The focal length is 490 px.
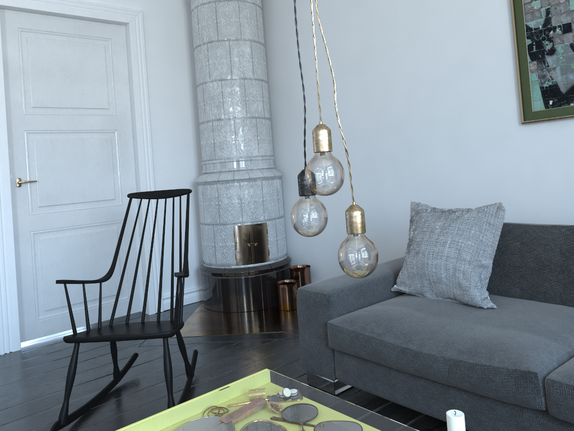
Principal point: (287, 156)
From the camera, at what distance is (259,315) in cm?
369

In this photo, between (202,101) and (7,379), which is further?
(202,101)

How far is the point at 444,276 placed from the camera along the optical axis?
2.31 meters

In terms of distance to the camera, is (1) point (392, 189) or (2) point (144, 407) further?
(1) point (392, 189)

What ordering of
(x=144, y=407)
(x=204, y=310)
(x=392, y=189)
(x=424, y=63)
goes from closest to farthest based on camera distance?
(x=144, y=407) < (x=424, y=63) < (x=392, y=189) < (x=204, y=310)

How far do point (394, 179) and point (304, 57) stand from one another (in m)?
1.29

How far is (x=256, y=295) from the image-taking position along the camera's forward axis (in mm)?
3818

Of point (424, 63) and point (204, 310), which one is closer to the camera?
point (424, 63)

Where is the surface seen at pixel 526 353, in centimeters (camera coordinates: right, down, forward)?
(81, 67, 168)

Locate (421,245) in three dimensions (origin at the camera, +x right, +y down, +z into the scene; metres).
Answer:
(0.67, 0.44, 2.45)

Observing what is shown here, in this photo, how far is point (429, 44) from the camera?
3.14m

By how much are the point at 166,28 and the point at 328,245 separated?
7.49 ft

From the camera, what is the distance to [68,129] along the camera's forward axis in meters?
3.71

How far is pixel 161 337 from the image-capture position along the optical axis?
2.18 m

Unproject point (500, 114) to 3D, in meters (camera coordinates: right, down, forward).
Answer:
(1.21, -0.24, 2.81)

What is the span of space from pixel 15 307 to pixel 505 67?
3.46 m

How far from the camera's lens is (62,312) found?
141 inches

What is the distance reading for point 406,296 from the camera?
2.51 m

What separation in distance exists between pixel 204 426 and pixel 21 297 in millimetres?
7351

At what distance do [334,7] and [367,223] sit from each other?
5.39 ft

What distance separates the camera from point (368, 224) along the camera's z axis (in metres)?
3.58

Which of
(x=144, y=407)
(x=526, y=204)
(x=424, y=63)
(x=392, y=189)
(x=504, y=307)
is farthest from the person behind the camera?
(x=392, y=189)

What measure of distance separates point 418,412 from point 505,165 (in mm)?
1425
